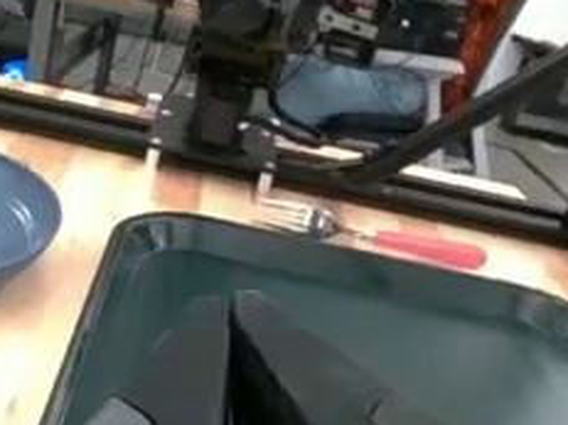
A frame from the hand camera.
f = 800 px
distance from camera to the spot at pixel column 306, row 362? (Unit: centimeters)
around 8.4 cm
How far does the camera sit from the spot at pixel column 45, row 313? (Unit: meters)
around 0.452 m
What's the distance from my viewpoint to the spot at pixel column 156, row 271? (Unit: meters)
around 0.536 m
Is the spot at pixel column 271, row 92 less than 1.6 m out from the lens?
yes
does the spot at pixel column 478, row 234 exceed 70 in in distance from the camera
no
